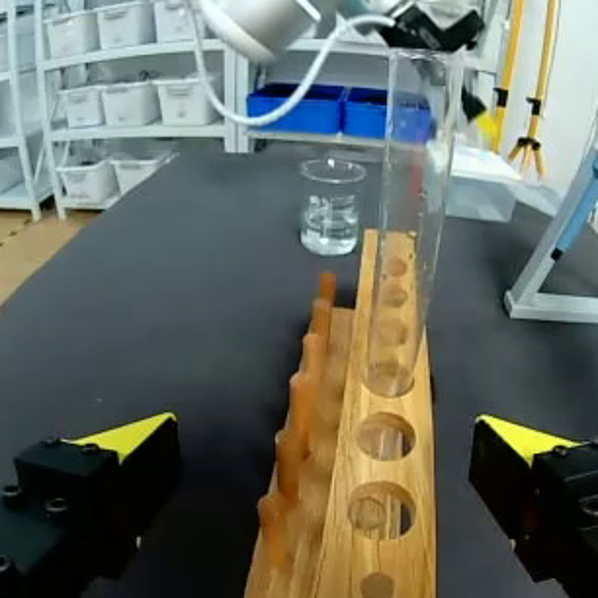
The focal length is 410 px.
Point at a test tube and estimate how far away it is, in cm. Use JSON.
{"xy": [423, 118], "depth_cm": 10.5}
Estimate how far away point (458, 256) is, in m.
0.43
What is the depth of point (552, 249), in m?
0.30
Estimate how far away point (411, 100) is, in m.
0.10
